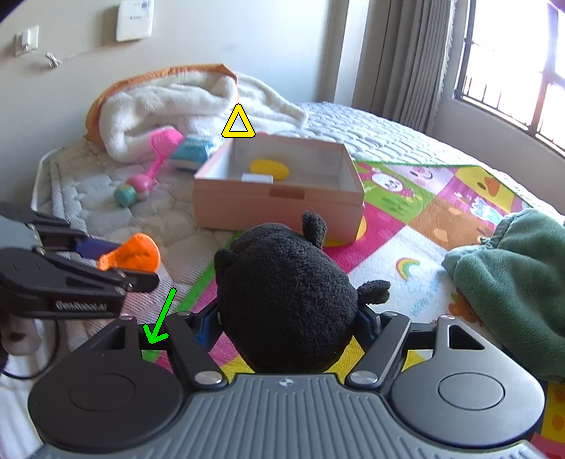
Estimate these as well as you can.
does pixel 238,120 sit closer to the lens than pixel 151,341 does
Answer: No
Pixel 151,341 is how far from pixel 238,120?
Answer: 60.8 cm
